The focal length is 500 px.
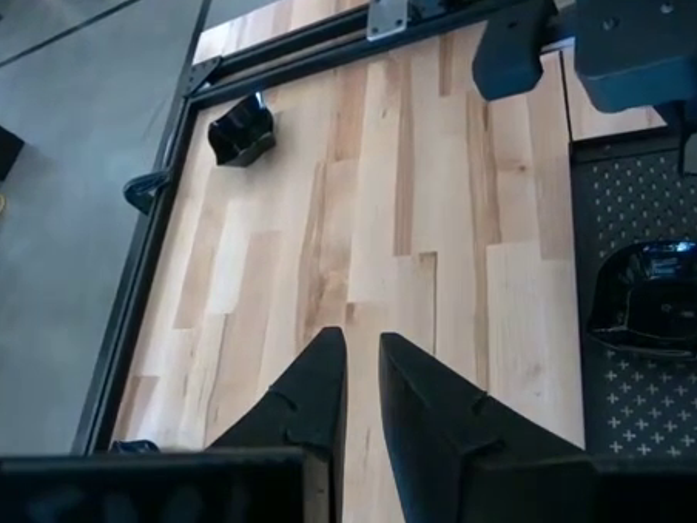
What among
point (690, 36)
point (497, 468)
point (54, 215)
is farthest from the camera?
point (54, 215)

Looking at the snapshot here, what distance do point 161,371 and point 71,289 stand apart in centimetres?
186.0

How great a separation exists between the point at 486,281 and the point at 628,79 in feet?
0.784

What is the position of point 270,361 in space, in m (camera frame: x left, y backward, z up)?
(0.078, -0.491, -0.099)

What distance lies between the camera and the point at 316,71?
2.117 ft

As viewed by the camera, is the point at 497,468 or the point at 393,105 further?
the point at 393,105

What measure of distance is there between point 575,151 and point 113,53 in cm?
314.3

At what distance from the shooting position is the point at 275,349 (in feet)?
1.623

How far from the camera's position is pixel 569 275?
0.406m

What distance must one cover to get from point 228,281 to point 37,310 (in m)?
2.050

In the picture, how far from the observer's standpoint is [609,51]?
0.214 m

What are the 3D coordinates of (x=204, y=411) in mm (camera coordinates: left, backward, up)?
(147, -499, -152)

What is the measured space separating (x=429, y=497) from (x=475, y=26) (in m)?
0.585

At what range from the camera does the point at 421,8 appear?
0.564 metres

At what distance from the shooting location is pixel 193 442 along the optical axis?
48.7 centimetres

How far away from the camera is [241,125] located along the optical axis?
1.995 feet

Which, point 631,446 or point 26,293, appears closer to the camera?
point 631,446

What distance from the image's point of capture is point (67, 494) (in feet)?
0.113

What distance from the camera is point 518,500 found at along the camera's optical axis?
4.9cm

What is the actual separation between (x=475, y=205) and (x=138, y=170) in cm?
214.1

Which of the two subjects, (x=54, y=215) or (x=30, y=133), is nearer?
(x=54, y=215)

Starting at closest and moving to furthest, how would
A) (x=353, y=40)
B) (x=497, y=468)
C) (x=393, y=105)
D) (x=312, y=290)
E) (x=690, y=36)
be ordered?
(x=497, y=468) → (x=690, y=36) → (x=312, y=290) → (x=393, y=105) → (x=353, y=40)

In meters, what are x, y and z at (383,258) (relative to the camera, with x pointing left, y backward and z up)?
(-0.032, -0.486, 0.003)
